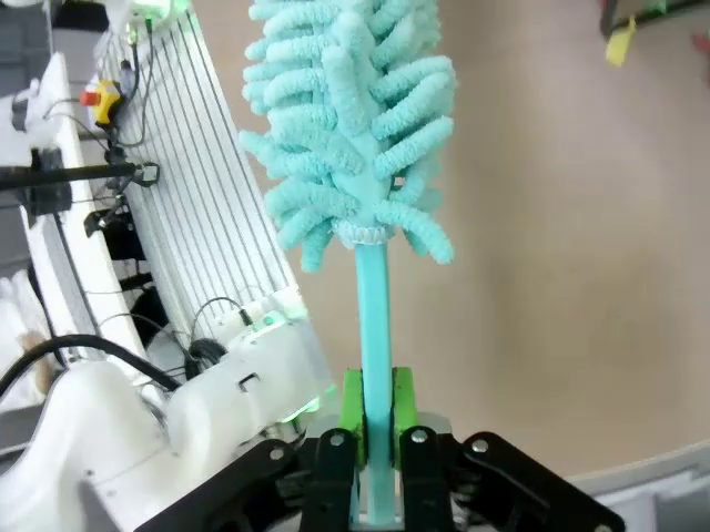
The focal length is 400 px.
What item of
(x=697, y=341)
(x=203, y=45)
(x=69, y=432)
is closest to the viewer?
(x=697, y=341)

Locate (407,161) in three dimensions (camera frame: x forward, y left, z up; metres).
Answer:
(0.101, -0.014, 0.030)

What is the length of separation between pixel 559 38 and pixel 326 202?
30.1 centimetres

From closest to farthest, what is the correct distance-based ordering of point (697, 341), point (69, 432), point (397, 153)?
point (397, 153), point (697, 341), point (69, 432)

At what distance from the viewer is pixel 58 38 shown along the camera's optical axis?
63.82 inches

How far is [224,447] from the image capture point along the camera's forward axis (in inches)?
17.15

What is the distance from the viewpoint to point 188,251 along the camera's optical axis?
29.51 inches

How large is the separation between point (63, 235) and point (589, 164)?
1.107 meters

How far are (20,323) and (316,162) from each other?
161.0 cm

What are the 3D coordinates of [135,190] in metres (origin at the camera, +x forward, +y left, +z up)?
(0.798, 0.492, 0.194)

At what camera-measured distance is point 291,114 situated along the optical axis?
9.7cm

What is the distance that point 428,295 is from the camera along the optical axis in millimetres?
379

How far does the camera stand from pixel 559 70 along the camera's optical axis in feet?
0.892

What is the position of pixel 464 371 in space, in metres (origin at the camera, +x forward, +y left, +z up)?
(0.379, -0.109, -0.095)

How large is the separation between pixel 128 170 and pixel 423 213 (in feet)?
2.219

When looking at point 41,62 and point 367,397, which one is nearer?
point 367,397

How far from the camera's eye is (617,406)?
0.307m

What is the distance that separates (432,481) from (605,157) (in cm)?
30.3

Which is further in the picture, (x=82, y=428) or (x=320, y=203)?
(x=82, y=428)

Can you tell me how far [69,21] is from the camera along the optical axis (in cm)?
144.6

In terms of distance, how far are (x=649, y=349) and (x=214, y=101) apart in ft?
2.390

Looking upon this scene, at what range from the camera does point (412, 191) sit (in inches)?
4.13

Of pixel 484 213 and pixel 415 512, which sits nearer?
pixel 415 512
